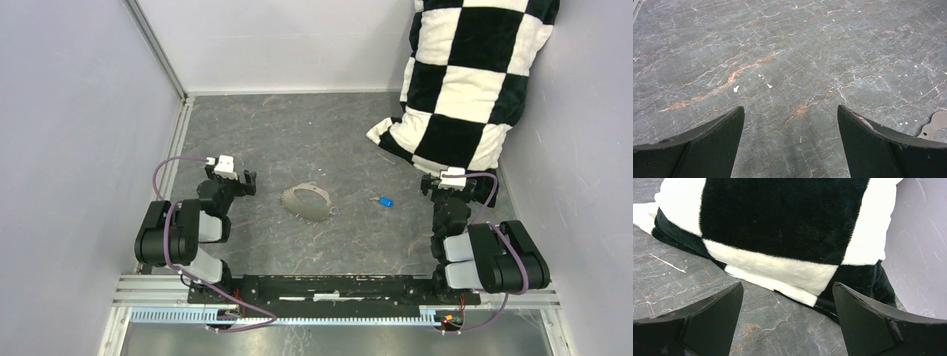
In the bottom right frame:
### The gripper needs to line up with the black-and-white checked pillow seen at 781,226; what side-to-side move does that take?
Left 0.7 cm

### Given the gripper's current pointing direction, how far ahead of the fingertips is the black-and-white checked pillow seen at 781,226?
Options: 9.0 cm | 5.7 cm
5.7 cm

